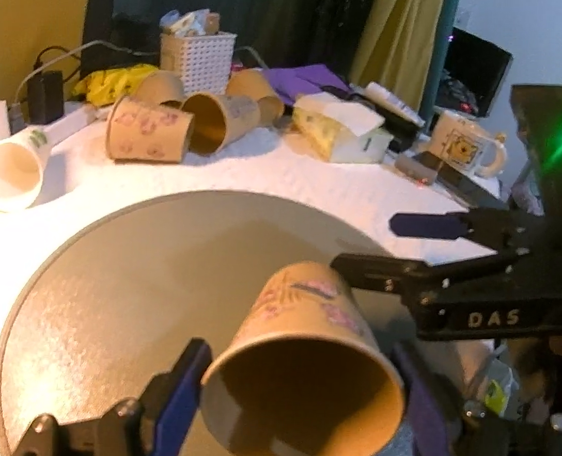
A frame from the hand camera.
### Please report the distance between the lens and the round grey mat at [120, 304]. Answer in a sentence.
The camera is separated from the round grey mat at [120, 304] by 17.7 cm.

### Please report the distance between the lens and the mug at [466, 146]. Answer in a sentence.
The camera is separated from the mug at [466, 146] by 42.9 cm.

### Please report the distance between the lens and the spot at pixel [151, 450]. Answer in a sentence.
The camera is separated from the spot at pixel [151, 450] by 5.7 cm.

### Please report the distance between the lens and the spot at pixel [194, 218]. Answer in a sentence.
The camera is separated from the spot at pixel [194, 218] by 25.4 cm.

